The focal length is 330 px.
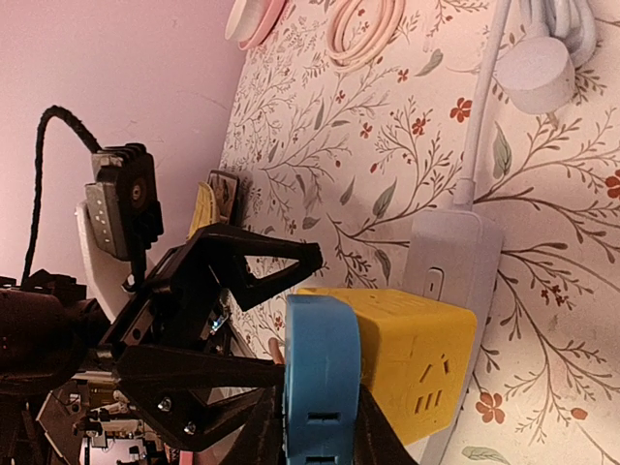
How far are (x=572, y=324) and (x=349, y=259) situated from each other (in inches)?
6.72

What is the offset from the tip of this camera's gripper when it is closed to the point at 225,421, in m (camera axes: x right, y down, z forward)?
(-0.042, 0.037, 0.040)

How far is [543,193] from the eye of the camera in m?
0.130

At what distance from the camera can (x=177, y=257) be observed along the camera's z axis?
0.638 ft

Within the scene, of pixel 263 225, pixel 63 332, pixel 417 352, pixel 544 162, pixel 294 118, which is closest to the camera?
pixel 417 352

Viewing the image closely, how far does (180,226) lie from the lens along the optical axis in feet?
2.305

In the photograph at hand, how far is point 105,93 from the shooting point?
561mm

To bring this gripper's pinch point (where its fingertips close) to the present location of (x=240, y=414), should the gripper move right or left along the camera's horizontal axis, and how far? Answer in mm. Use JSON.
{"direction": "left", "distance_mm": 34}

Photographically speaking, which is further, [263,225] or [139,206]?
[263,225]

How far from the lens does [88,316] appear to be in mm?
181

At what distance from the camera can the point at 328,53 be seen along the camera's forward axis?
297mm

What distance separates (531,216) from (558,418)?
0.319 ft

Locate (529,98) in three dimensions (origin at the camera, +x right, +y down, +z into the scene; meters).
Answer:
(0.089, -0.054, 0.107)

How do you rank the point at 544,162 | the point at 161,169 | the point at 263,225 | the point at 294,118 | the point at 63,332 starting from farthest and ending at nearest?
the point at 161,169, the point at 263,225, the point at 294,118, the point at 63,332, the point at 544,162

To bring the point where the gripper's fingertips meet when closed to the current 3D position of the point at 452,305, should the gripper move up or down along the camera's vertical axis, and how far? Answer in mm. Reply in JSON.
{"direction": "up", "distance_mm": 19}

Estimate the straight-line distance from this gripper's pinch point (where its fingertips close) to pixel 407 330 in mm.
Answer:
39

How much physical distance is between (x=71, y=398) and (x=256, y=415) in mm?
1062

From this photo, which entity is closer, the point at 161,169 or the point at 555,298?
the point at 555,298

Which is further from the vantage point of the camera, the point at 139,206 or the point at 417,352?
the point at 139,206

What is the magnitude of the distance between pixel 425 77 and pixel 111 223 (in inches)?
8.35

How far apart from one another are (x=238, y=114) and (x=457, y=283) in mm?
554

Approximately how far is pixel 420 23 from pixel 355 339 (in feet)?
0.782

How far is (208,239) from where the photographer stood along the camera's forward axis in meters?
0.211

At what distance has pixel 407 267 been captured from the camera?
16.9 centimetres

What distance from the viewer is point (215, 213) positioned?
48.1 centimetres

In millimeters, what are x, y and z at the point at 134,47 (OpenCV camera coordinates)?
(-383, -394, 568)

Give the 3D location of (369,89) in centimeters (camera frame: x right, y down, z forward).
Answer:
(4.9, -11.8, 25.8)
